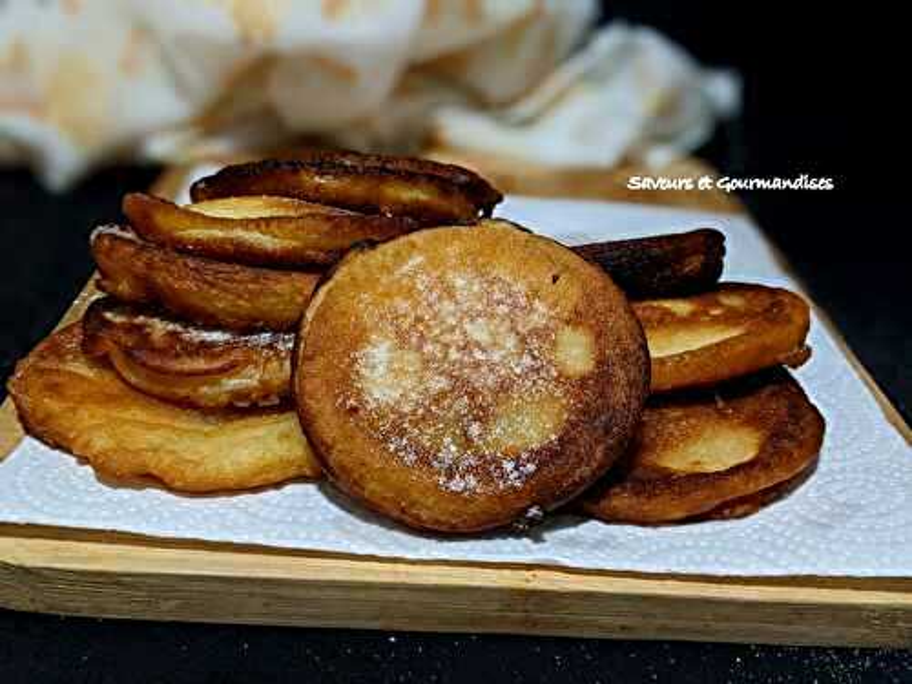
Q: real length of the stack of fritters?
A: I'd say 0.207 metres.
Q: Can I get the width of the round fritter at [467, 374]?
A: About 0.091 metres.
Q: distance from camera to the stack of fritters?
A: It's 0.439 metres away.
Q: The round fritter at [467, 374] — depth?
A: Looks like 0.437 metres.
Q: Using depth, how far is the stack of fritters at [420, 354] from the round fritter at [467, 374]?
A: I'd say 0.013 metres.
